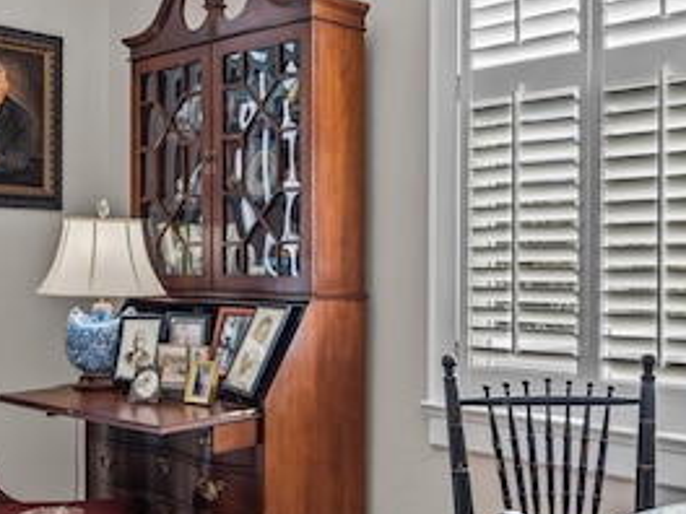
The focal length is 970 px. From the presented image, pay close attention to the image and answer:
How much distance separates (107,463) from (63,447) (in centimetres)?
89

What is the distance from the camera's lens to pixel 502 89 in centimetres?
257

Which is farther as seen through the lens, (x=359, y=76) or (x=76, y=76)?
(x=76, y=76)

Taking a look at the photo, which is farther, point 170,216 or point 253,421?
point 170,216

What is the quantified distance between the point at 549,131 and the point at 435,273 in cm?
51

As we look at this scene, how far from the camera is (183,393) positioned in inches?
109

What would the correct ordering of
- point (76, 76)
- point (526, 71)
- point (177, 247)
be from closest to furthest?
point (526, 71) → point (177, 247) → point (76, 76)

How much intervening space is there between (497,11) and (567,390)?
1.02 m

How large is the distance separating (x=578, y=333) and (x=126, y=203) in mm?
2164

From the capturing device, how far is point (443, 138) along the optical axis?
269 cm

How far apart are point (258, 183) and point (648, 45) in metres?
1.17

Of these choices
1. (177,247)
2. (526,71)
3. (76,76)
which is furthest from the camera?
(76,76)

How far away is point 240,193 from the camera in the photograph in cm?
291

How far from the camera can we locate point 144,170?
10.6 ft

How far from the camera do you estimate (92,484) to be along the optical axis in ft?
10.2

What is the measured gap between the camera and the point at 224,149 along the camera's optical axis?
295cm

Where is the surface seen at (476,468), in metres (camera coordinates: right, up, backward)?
(0.36, -0.57, -2.61)

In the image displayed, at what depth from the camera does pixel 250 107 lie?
2.89 metres

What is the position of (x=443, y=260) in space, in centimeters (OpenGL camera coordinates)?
(28, -1, -269)

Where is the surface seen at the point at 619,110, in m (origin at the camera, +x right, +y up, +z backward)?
(0.66, 0.35, -2.31)

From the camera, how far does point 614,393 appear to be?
7.59 feet

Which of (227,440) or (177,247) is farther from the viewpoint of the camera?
(177,247)

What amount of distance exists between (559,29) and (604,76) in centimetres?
18
